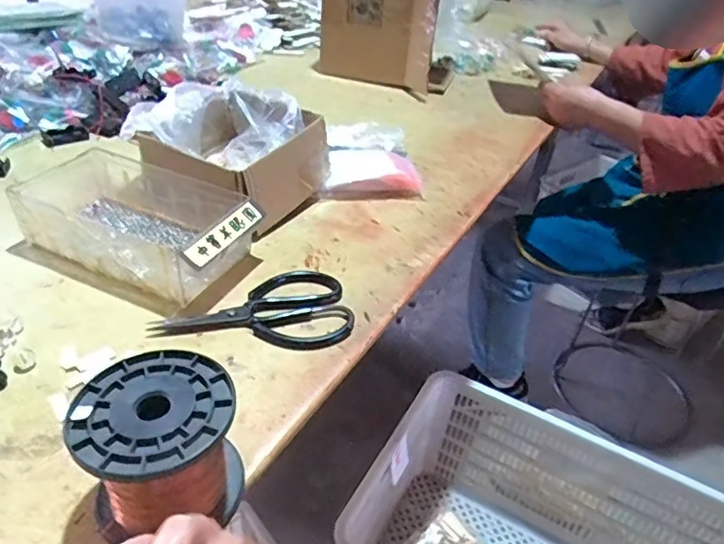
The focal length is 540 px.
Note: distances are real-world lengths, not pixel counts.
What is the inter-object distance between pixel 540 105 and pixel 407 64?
27.4 cm

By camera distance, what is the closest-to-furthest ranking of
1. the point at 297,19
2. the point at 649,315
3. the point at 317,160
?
the point at 317,160, the point at 297,19, the point at 649,315

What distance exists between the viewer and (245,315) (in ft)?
1.708

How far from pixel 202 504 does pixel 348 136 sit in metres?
0.637

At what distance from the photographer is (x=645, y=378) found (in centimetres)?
160.3

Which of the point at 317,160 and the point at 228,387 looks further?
the point at 317,160

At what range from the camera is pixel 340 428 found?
1310 millimetres

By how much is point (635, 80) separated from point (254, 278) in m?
1.255

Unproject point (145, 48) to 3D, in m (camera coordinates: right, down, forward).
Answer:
(-0.401, -0.414, 1.005)

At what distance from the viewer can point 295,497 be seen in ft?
3.819

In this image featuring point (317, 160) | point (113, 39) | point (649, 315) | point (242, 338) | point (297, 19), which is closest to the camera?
point (242, 338)

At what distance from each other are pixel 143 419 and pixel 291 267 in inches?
11.79

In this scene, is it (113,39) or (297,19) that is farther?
(297,19)

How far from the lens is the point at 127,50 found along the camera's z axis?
985mm

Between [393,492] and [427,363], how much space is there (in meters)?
0.582

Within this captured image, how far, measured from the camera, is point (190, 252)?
1.663ft

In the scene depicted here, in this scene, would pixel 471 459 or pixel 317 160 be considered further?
pixel 471 459

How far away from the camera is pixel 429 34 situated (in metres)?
1.017

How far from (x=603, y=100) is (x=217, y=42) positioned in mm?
774

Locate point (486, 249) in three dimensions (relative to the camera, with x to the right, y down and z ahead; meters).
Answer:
(0.265, -0.048, 1.154)

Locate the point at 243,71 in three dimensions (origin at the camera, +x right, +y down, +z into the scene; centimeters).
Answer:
(-24.8, -41.7, 113.4)

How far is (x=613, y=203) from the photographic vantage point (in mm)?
1199

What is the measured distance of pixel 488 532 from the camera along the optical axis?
114.9 centimetres
